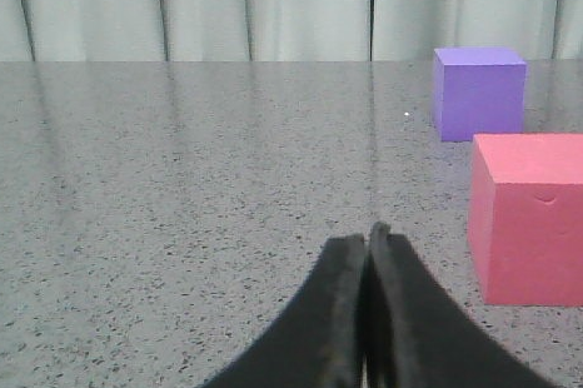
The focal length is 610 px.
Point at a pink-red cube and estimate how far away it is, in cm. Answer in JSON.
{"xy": [554, 198], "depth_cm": 25.2}
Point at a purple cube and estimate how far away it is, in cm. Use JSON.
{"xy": [479, 80], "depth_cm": 44.9}
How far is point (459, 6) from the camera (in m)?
0.705
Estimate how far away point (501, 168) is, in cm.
26.5
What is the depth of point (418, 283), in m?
0.097
